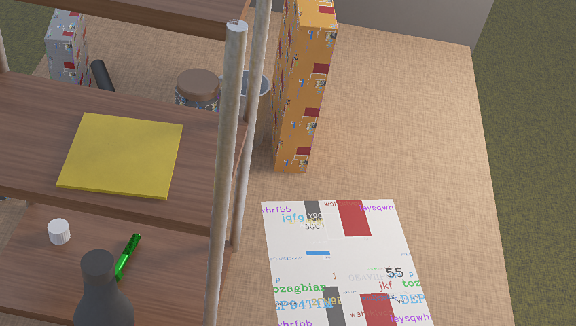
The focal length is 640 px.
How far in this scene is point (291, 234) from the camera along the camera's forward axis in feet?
3.085

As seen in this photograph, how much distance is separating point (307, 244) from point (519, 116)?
5.038 ft

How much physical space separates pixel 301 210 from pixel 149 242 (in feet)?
0.769

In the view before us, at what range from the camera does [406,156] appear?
1.092 m

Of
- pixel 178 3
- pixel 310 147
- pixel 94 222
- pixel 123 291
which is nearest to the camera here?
pixel 178 3

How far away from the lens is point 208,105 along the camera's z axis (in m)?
0.916

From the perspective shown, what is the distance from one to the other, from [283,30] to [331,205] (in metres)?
0.280

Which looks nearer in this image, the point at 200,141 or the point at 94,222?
the point at 200,141

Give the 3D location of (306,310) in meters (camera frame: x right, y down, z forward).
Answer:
(0.024, 0.195, 0.855)

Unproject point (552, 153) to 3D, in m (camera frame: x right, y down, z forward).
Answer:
(0.869, -0.032, 2.116)

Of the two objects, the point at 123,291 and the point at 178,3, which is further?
the point at 123,291

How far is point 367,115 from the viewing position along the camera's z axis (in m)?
1.154

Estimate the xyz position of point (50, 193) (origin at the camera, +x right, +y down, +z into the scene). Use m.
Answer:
(-0.229, 0.029, 0.621)

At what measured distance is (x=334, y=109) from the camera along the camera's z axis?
45.41 inches

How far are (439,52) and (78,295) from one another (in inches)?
34.19

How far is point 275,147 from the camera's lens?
1.021 meters

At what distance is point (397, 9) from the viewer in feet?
4.316

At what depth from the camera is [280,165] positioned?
101.5 cm

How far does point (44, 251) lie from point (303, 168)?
15.81 inches

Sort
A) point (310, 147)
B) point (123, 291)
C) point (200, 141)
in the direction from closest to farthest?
point (200, 141) → point (123, 291) → point (310, 147)

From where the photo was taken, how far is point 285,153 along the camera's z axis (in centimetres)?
99.7

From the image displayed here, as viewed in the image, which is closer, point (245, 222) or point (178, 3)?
point (178, 3)

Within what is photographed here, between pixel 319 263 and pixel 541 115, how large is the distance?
5.280ft
